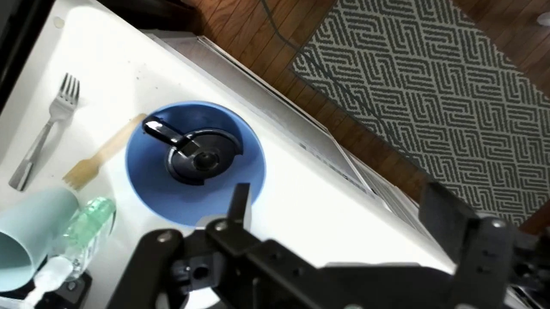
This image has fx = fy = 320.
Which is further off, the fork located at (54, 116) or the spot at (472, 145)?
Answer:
The spot at (472, 145).
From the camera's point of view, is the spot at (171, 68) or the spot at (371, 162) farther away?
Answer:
The spot at (371, 162).
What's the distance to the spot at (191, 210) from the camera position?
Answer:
431 mm.
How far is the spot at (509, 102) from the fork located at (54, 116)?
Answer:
1692 mm.
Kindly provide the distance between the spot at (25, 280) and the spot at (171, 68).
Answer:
303 mm.
